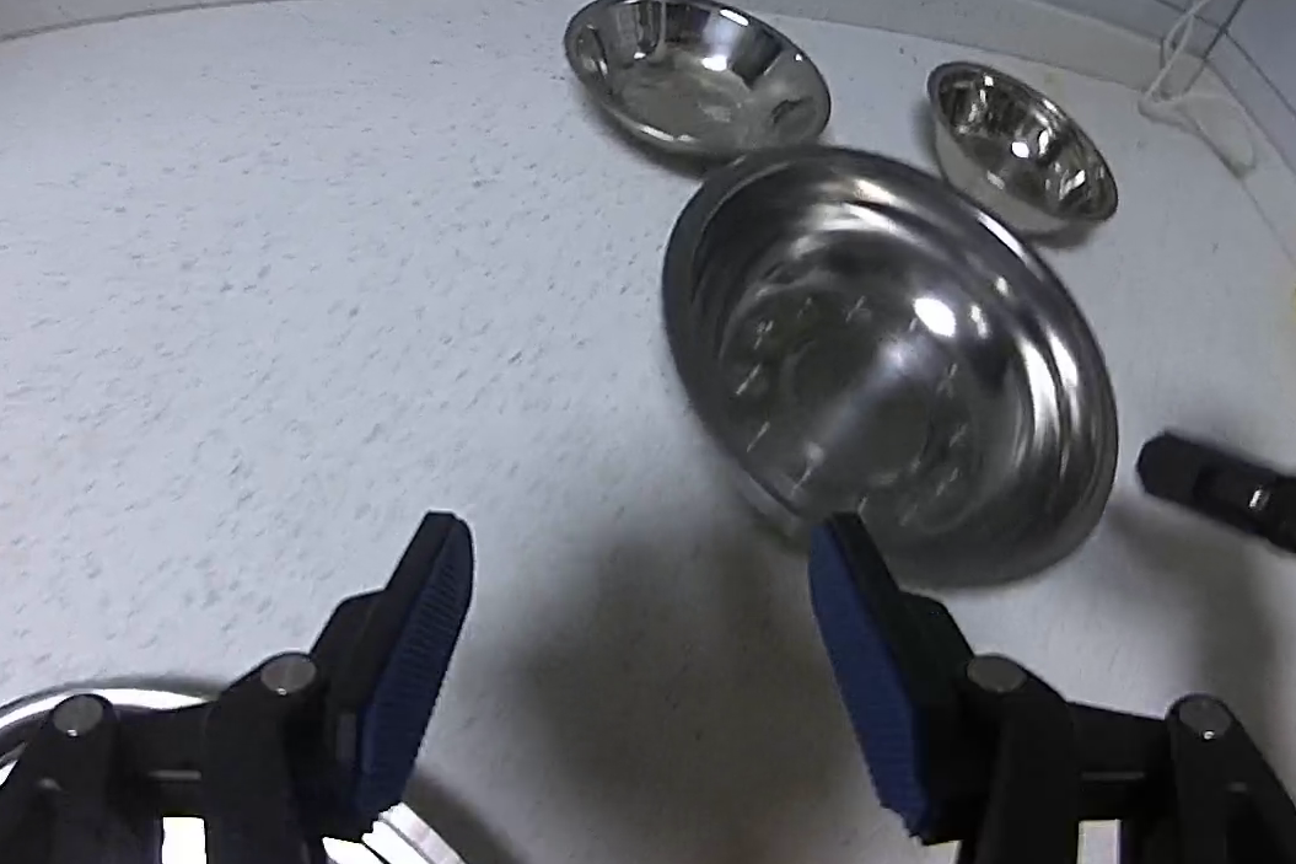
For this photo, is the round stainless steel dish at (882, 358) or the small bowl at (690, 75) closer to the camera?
the round stainless steel dish
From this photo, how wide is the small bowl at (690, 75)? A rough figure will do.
approx. 0.13 m
